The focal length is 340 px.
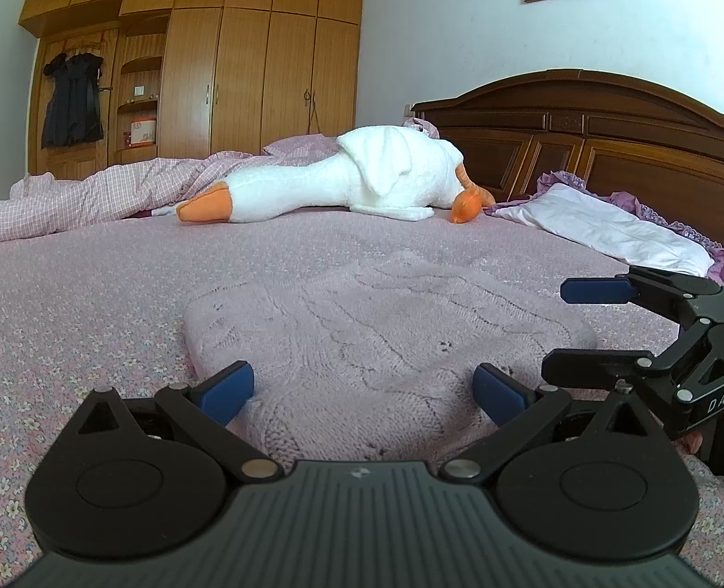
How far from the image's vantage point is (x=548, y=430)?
0.074m

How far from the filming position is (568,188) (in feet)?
3.377

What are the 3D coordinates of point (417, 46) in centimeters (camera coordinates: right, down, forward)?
(38.2, -170.6, 191.7)

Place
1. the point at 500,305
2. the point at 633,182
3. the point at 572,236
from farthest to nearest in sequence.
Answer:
1. the point at 633,182
2. the point at 572,236
3. the point at 500,305

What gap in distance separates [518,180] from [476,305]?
4.301 feet

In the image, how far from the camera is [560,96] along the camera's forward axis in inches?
43.49

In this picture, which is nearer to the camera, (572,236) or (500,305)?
(500,305)

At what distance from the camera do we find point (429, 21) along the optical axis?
1735mm

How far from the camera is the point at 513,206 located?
0.997m

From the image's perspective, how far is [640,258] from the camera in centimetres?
59.6

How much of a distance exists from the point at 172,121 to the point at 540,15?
100.37 inches

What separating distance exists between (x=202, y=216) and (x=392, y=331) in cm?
59.9

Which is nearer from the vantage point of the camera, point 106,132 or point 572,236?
point 572,236

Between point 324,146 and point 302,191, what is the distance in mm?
644

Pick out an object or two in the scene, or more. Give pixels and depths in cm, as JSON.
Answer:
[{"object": "pale lilac knitted sweater", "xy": [363, 338], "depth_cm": 18.3}, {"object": "pillow", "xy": [607, 232], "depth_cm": 73.0}, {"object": "white plush goose", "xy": [353, 186], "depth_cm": 86.8}, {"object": "wide bed", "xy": [86, 319], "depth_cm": 25.9}, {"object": "dark carved headboard", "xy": [593, 135], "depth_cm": 104.0}]

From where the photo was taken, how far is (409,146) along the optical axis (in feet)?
2.980

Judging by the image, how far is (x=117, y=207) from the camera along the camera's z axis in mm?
717

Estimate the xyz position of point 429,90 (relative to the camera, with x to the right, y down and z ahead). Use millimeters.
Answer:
(436, -1307, 1920)
